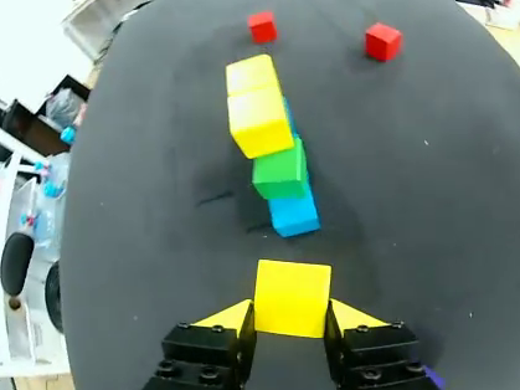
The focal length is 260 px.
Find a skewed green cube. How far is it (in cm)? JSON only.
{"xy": [278, 173], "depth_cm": 15.8}
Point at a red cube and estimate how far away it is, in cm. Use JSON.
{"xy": [382, 40], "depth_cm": 22.2}
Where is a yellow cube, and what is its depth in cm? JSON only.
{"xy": [297, 317], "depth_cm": 10.4}
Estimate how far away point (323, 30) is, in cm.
28.3
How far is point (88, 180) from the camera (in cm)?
27.9
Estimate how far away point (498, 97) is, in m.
0.209
